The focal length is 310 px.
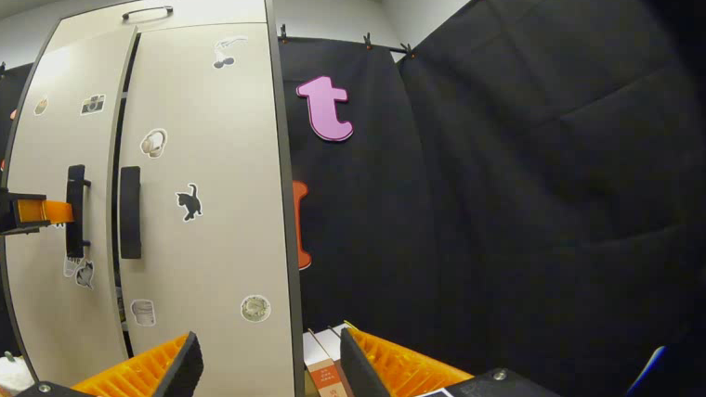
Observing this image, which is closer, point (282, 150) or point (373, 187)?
point (282, 150)

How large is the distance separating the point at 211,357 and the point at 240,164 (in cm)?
34.4

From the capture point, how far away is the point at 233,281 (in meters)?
0.39

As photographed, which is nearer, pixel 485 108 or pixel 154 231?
pixel 154 231

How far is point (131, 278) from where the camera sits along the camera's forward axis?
1.092ft

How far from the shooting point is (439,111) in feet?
3.46

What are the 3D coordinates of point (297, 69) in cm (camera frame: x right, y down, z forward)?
(-18.2, -56.0, 102.3)

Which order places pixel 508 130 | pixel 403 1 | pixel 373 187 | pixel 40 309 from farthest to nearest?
pixel 403 1, pixel 373 187, pixel 508 130, pixel 40 309

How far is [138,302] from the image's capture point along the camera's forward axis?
0.33 m

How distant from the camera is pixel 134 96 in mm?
373

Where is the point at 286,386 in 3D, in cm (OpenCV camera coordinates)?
(-7.9, 34.3, 38.2)

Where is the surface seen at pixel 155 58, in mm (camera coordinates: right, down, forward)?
(-336, -297, 395)

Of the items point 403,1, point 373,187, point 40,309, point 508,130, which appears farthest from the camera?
point 403,1

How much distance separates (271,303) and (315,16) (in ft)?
6.63

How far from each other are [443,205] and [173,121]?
0.89m

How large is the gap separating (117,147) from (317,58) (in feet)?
3.04

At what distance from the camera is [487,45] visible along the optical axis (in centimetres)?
79.7

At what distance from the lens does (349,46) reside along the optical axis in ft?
3.72

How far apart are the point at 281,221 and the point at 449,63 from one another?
95.2 centimetres

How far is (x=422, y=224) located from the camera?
1023mm

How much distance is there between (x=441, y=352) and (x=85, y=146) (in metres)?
1.21

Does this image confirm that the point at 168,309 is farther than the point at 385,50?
No

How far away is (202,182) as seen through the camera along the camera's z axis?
392mm
